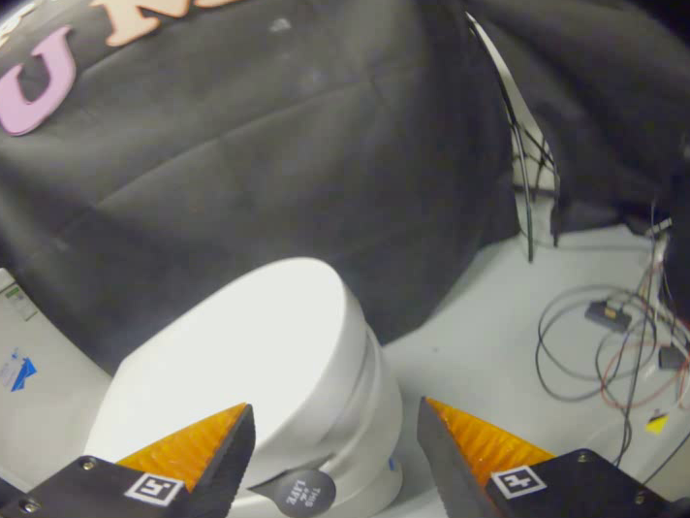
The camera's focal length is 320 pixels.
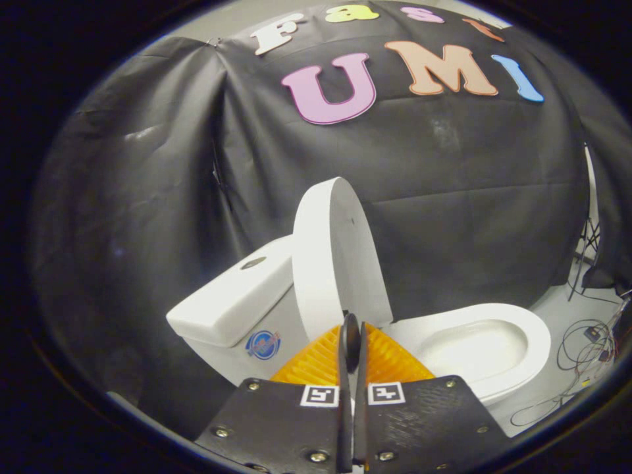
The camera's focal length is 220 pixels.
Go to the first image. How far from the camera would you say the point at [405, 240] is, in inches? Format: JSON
{"result_in": 30.5}
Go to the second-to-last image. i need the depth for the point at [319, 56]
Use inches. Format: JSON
{"result_in": 22.2}
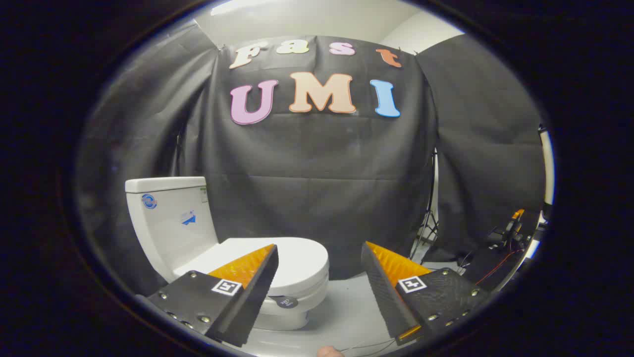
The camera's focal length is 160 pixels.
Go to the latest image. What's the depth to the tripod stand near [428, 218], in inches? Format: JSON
{"result_in": 38.6}
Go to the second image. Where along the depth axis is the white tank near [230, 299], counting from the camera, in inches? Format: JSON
{"result_in": 8.2}
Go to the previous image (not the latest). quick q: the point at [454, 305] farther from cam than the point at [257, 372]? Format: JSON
{"result": true}
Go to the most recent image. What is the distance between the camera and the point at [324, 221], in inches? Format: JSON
{"result_in": 33.0}
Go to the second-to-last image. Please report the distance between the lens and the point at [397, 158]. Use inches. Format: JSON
{"result_in": 24.3}
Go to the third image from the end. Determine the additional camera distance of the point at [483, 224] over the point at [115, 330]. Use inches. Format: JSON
{"result_in": 8.4}
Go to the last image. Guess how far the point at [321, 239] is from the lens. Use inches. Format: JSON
{"result_in": 33.2}
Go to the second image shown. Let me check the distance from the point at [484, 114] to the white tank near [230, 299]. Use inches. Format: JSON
{"result_in": 34.7}
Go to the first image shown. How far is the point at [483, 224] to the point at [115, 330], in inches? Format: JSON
{"result_in": 43.1}
